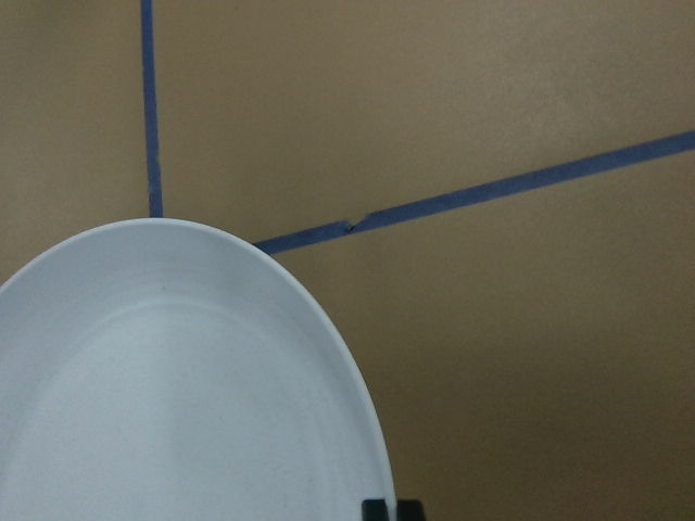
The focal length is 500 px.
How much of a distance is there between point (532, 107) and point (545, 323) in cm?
11.9

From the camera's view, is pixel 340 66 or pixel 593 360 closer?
pixel 593 360

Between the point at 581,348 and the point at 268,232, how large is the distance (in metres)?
0.18

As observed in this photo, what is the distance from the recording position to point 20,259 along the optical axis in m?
0.35

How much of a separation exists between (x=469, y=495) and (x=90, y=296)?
19.6 centimetres

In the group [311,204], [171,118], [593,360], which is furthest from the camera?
[171,118]

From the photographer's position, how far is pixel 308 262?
29.2 cm

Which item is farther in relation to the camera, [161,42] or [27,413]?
[161,42]

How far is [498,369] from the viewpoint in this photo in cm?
25.0

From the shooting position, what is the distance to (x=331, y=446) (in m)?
0.19

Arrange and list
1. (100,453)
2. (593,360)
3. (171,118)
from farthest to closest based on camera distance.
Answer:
(171,118) → (593,360) → (100,453)

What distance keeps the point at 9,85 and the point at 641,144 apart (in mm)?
459

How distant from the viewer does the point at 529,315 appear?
0.25m

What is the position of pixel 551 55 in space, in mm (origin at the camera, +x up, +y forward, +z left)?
(114, 282, -114)

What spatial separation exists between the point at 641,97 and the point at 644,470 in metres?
0.18

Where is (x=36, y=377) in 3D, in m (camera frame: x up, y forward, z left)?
(-0.052, 0.222, 0.138)

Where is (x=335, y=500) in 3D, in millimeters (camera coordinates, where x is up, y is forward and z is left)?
(-89, 185, 5)

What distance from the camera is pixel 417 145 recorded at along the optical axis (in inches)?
11.45

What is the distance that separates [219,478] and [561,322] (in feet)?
0.56

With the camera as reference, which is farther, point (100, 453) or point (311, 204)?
point (311, 204)

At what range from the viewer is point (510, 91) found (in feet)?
0.93

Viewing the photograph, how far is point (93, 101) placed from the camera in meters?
0.37

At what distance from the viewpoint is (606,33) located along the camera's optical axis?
27.7cm
